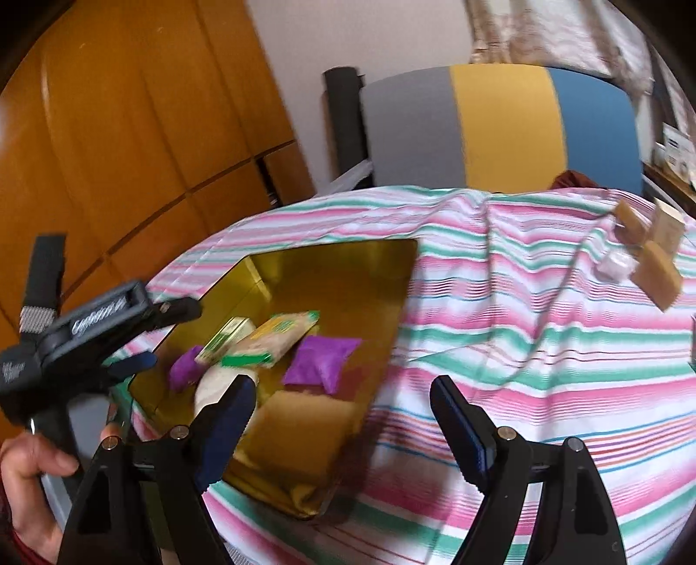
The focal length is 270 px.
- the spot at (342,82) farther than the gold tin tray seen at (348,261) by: 517 millimeters
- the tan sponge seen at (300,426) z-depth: 155 millimeters
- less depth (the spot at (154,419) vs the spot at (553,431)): the spot at (553,431)
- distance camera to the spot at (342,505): 140 millimeters
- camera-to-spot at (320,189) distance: 1450 millimeters
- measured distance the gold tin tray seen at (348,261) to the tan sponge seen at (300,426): 224 millimeters
